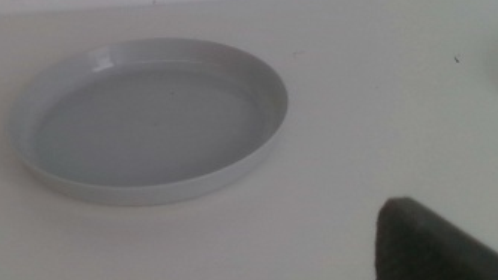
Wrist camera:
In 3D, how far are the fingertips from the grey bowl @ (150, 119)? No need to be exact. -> 35 centimeters
